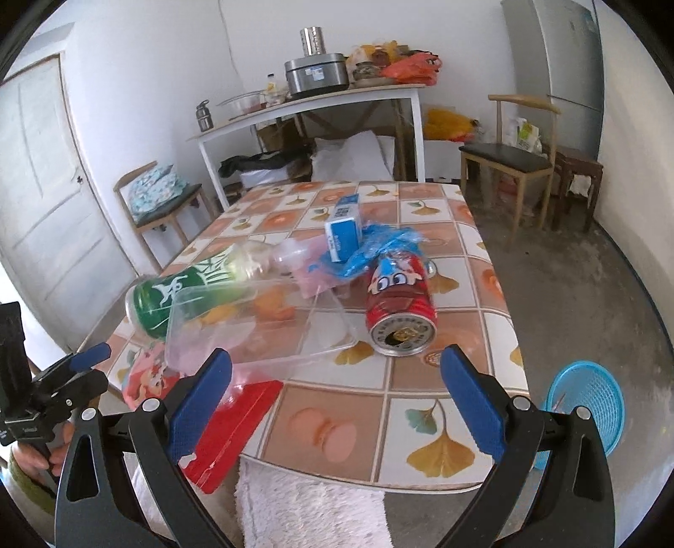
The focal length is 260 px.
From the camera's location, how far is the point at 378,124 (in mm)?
1773

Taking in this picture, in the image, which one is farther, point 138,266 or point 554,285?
point 138,266

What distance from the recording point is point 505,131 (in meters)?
1.588

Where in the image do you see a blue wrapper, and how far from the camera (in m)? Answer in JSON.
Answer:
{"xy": [379, 249], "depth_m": 0.255}

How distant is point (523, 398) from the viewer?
0.063 m

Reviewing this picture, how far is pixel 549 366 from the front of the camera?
22.44 inches

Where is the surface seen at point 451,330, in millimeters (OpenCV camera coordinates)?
(120, 52, 244)

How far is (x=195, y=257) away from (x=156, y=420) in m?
0.496

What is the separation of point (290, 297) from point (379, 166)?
1.411 meters

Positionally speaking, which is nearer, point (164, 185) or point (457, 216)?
point (457, 216)

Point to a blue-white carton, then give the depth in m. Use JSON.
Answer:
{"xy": [343, 228], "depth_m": 0.278}

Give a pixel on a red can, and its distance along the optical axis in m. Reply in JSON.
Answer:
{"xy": [400, 304], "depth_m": 0.206}

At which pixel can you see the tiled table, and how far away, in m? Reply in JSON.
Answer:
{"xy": [421, 422], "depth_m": 0.180}

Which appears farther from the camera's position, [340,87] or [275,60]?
[275,60]

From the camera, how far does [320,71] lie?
2.723ft

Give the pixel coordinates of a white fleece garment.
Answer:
[312, 510]

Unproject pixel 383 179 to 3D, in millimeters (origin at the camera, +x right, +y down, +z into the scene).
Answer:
(309, -627, 1529)

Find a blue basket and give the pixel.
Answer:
(590, 405)

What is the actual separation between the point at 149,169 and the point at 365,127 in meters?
1.607

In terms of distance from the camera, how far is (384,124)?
1784mm

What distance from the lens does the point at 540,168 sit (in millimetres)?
781

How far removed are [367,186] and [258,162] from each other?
3.185ft

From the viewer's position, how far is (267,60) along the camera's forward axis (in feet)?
5.797
